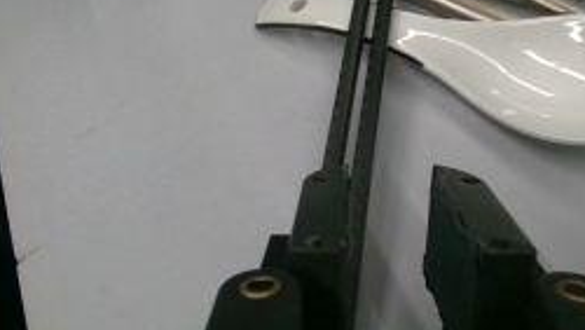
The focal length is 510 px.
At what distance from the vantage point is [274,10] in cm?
17.6

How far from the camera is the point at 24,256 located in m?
0.160

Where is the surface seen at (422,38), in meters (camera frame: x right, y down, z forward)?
(0.039, -0.038, 0.149)

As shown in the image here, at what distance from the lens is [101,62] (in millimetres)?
195

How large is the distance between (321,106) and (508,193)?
0.062 metres

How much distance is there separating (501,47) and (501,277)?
0.095 metres

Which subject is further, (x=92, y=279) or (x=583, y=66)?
(x=92, y=279)

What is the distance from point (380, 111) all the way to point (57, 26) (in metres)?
0.138

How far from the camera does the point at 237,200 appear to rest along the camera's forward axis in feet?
0.498

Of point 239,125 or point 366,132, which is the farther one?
point 239,125

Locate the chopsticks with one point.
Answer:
[349, 64]

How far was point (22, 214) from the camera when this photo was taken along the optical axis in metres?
0.168

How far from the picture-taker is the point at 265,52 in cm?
17.9

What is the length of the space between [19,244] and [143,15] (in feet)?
0.314

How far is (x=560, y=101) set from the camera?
127 millimetres

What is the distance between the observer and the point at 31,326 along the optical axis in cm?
14.7

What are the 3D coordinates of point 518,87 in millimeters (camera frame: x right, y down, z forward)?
(62, -21, 134)
